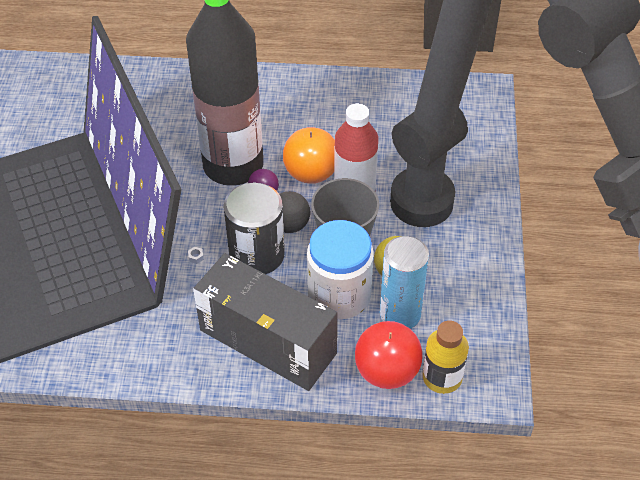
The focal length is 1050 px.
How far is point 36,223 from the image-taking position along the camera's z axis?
4.672 ft

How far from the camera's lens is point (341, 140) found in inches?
54.02

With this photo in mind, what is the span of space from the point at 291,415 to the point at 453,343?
0.725 feet

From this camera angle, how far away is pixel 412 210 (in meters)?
1.410

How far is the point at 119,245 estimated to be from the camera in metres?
1.401

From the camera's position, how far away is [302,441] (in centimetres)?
219.8

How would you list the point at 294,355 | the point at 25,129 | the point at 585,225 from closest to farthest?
the point at 294,355
the point at 25,129
the point at 585,225

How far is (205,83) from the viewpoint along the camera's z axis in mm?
1335

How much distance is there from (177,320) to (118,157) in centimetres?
23.3

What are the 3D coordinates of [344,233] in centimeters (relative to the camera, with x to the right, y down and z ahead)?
(3.0, -0.8, 128.6)

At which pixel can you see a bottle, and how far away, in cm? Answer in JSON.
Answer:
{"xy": [356, 147], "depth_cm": 136.6}

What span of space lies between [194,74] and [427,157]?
316 mm

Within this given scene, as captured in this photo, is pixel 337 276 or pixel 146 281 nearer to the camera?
pixel 337 276

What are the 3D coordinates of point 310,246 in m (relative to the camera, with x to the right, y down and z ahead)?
(-0.012, 0.008, 1.275)

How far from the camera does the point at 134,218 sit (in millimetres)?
1366

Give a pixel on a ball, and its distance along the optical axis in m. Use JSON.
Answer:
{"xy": [294, 211], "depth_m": 1.388}

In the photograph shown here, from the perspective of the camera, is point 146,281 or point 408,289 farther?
point 146,281

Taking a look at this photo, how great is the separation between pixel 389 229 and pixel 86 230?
411 millimetres

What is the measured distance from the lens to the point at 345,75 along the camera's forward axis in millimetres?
1622
